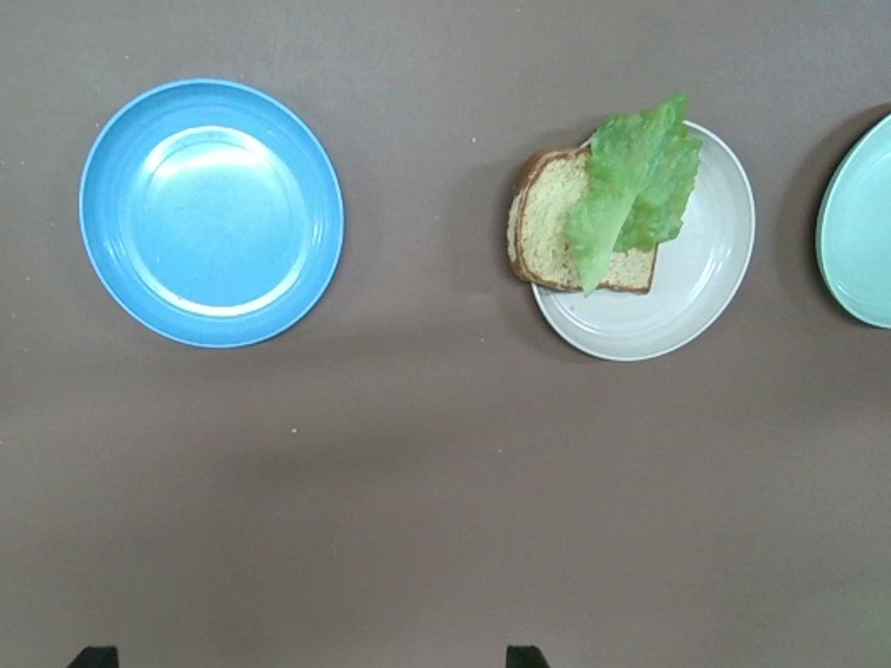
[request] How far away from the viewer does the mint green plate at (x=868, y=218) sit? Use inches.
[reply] Depth: 22.5 inches.
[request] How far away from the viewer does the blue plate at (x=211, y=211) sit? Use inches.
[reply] Depth: 20.2 inches.
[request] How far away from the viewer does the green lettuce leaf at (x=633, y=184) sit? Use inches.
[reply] Depth: 19.1 inches.
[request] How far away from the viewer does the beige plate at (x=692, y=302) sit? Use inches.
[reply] Depth: 22.6 inches.
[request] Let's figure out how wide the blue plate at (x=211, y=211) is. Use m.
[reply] roughly 0.201 metres
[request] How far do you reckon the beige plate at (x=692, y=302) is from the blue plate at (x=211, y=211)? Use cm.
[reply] It comes to 42.0 centimetres.
